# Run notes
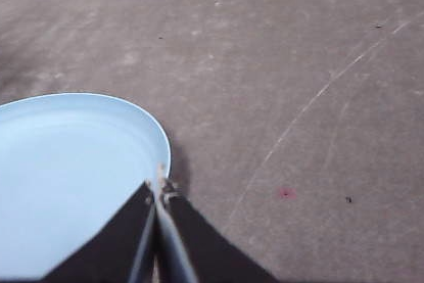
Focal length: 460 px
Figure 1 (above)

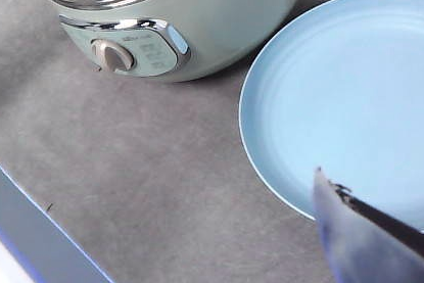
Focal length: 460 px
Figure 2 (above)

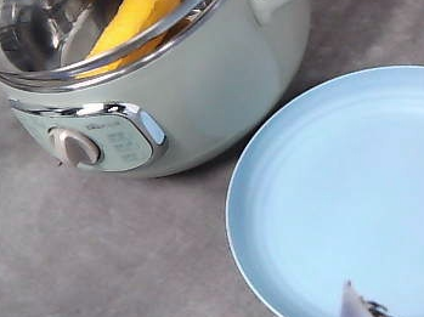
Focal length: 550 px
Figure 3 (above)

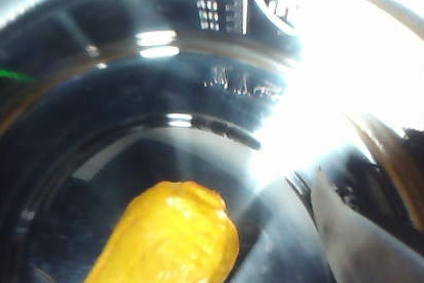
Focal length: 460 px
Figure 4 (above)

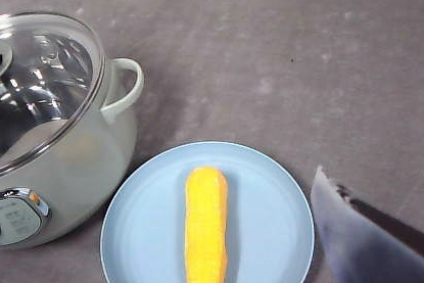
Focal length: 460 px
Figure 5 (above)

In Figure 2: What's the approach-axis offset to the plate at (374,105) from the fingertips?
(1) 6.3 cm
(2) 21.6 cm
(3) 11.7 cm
(2) 21.6 cm
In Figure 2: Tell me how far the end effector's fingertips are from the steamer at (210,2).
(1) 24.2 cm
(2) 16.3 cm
(1) 24.2 cm
